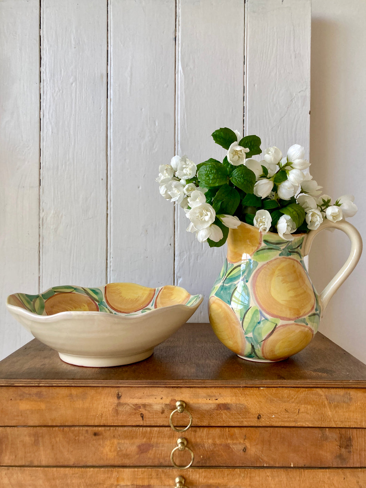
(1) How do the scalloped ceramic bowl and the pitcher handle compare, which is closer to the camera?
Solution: The scalloped ceramic bowl.
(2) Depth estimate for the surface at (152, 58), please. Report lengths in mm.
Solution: Approx. 946mm.
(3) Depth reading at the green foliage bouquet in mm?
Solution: Approx. 625mm.
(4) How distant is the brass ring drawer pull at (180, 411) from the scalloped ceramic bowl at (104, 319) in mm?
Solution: Approx. 160mm.
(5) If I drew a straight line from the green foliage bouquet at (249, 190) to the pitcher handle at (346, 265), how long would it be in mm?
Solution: Approx. 208mm.
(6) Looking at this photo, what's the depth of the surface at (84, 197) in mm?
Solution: Approx. 961mm.
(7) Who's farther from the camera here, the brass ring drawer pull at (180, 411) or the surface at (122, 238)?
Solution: The surface at (122, 238).
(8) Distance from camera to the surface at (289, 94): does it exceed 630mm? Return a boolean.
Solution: True
